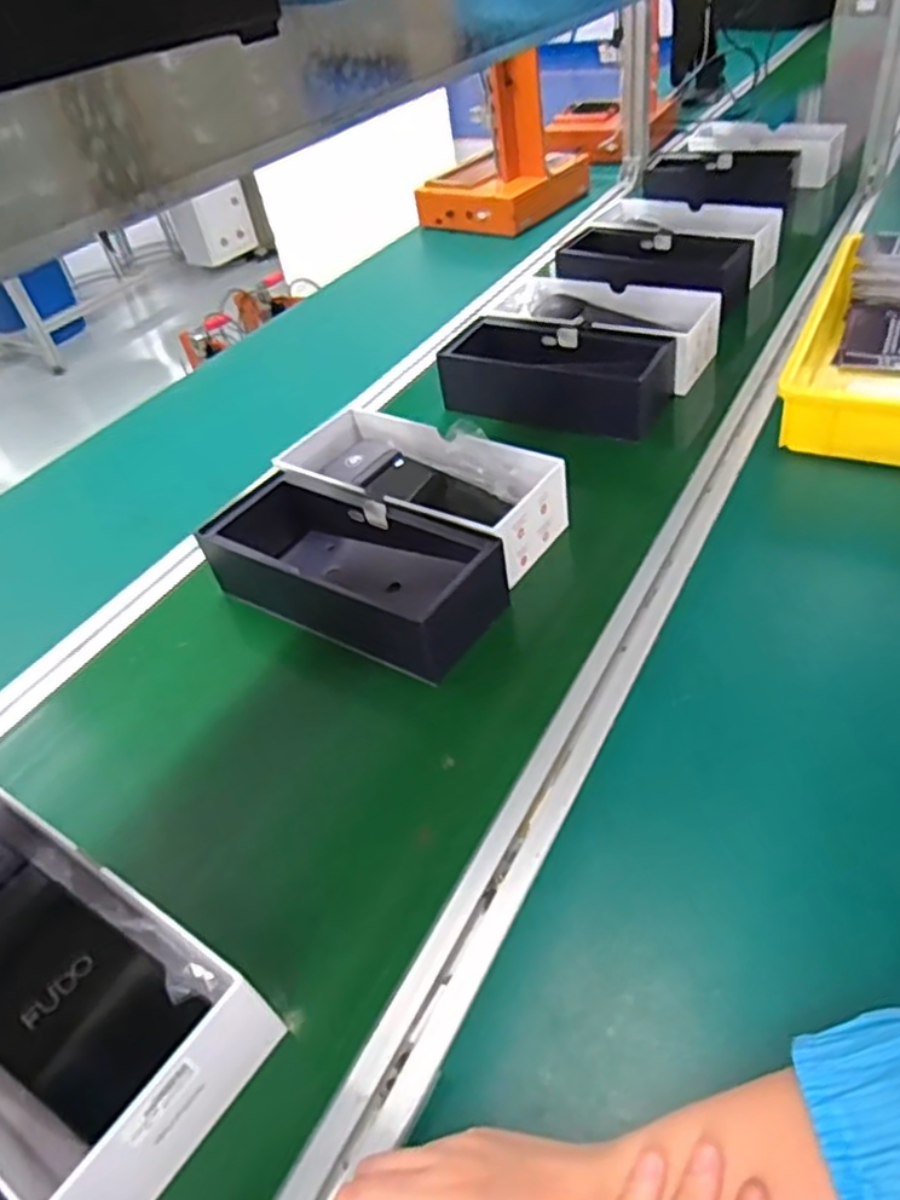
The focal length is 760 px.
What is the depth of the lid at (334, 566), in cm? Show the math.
Endpoints: (222, 512), (491, 625)
True span ≈ 25.9 cm
Span in pixels = √((491 - 222)² + (625 - 512)²) = 292 px
Distance from the camera = focal length × true span / span in pixels = 760 × 25.9 / 292 = 67.4 cm
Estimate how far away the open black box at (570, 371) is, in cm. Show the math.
Endpoints: (437, 362), (672, 391)
True span ≈ 27.8 cm
Span in pixels = √((672 - 437)² + (391 - 362)²) = 237 px
Distance from the camera = focal length × true span / span in pixels = 760 × 27.8 / 237 = 89.1 cm
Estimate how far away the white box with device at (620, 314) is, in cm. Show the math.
Endpoints: (482, 314), (719, 336)
True span ≈ 29.5 cm
Span in pixels = √((719 - 482)² + (336 - 314)²) = 238 px
Distance from the camera = focal length × true span / span in pixels = 760 × 29.5 / 238 = 94.2 cm
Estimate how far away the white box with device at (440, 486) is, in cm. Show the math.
Endpoints: (328, 419), (558, 539)
True span ≈ 25.2 cm
Span in pixels = √((558 - 328)² + (539 - 419)²) = 259 px
Distance from the camera = focal length × true span / span in pixels = 760 × 25.2 / 259 = 73.9 cm
